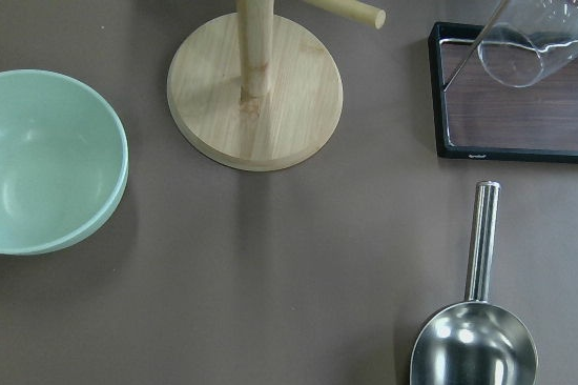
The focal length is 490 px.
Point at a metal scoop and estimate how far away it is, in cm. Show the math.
Pixel: (473, 357)
Edges: (417, 339), (531, 339)
Span in pixels = 531 − 417 = 114 px
Real span ≈ 8.4 cm
Depth = focal length × real span ÷ span in pixels = 490 × 8.4 ÷ 114 = 36.1 cm
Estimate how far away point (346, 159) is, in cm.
42.3
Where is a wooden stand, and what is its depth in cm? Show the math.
Pixel: (253, 86)
Edges: (195, 32), (315, 151)
Span in pixels = √((315 − 195)² + (151 − 32)²) = 169 px
Real span ≈ 14.7 cm
Depth = focal length × real span ÷ span in pixels = 490 × 14.7 ÷ 169 = 42.6 cm
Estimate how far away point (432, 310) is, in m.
0.402
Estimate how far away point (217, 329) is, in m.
0.371
